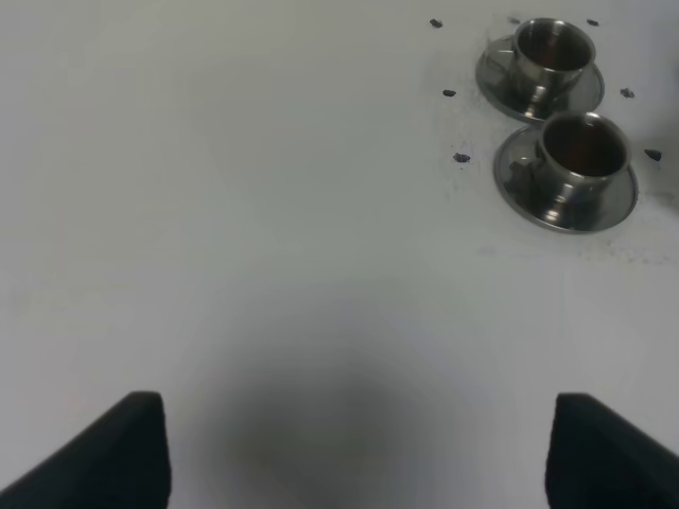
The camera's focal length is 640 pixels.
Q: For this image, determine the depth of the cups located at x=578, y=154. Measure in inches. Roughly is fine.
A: Somewhere near 16in.
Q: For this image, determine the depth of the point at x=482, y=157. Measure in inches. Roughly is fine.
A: Somewhere near 17in.
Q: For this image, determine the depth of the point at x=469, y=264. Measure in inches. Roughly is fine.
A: Somewhere near 16in.
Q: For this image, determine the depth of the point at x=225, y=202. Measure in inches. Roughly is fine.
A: Somewhere near 16in.
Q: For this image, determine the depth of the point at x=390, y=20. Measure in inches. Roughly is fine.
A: Somewhere near 20in.
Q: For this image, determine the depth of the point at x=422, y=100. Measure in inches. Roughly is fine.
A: Somewhere near 18in.
